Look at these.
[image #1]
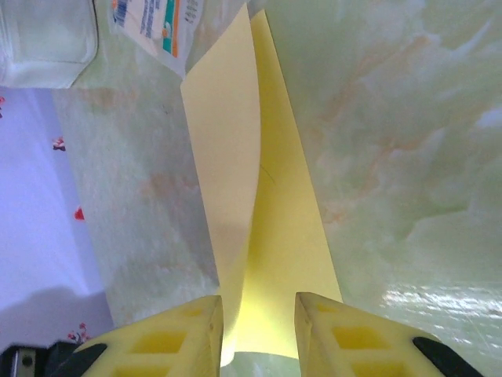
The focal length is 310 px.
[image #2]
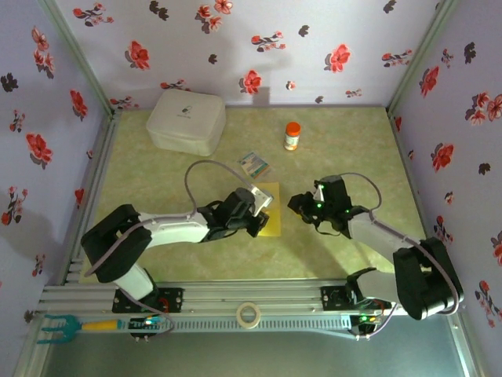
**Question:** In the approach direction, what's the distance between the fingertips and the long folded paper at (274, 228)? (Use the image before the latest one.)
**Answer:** 87 millimeters in the pointing direction.

